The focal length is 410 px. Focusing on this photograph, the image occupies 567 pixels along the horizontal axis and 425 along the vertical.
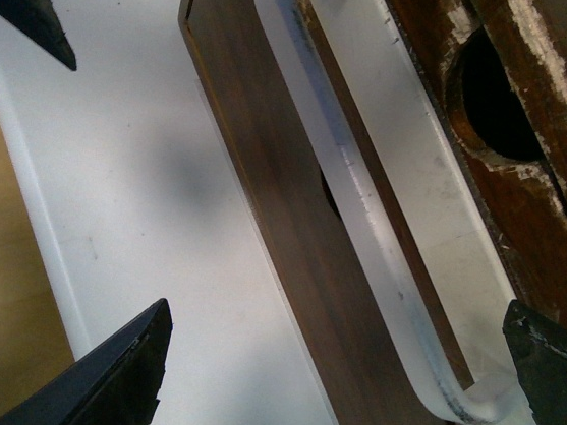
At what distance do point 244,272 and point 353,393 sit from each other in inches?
4.03

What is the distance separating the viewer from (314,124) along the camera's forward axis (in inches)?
4.94

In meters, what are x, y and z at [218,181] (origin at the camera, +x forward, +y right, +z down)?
(0.286, -0.045, -0.022)

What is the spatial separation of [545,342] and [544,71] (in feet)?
0.213

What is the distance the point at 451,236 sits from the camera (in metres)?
0.130

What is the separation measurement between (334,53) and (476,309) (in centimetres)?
10.2

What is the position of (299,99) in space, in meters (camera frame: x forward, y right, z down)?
(0.128, 0.005, -0.036)

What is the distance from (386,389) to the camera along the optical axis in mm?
199

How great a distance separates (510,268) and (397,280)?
3.7 centimetres

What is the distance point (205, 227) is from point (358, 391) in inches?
5.52

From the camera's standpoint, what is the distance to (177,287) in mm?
255

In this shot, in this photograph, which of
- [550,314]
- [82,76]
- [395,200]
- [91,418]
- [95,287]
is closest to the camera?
[91,418]

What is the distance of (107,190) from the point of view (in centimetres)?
25.6

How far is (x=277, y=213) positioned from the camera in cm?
25.2

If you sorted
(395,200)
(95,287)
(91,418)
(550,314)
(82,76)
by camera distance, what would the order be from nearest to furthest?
1. (91,418)
2. (550,314)
3. (395,200)
4. (95,287)
5. (82,76)

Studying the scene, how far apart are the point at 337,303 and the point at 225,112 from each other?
0.489 feet

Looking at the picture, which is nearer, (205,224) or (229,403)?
(229,403)

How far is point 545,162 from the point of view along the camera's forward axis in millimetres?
106

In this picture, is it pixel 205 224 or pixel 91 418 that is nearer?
pixel 91 418

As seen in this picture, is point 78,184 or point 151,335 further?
point 78,184

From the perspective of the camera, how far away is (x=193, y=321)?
25.2cm

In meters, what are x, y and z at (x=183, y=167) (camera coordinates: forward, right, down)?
(0.280, -0.068, -0.031)

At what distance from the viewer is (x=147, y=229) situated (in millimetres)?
258
